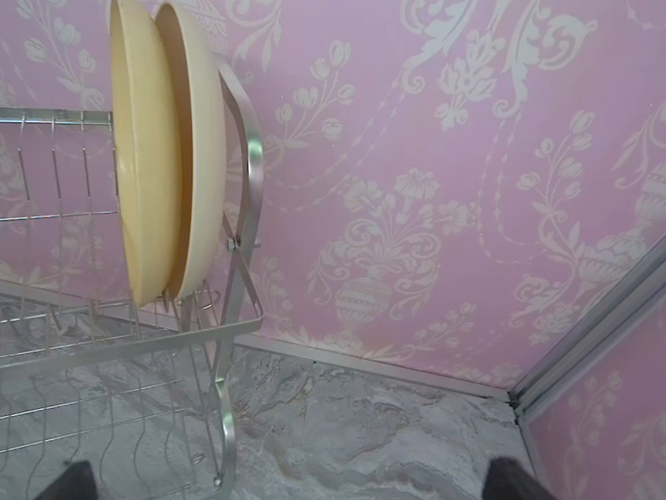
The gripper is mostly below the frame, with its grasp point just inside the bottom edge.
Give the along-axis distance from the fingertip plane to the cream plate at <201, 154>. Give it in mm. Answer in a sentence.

In the gripper's forward direction, the gap from the tips to the cream plate at <201, 154> measures 166 millimetres.

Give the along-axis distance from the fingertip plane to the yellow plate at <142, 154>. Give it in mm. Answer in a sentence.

In the gripper's forward direction, the gap from the tips to the yellow plate at <142, 154> measures 148 millimetres.

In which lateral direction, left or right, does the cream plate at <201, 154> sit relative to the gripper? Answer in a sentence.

Relative to the gripper, the cream plate at <201, 154> is on the left.

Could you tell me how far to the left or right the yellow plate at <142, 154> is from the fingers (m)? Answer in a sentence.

Relative to the jaws, the side-to-side position of the yellow plate at <142, 154> is 0.071 metres left.

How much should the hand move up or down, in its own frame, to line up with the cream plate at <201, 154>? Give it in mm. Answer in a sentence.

The gripper's vertical error to the cream plate at <201, 154>, expressed in its own frame, is 23 millimetres up.

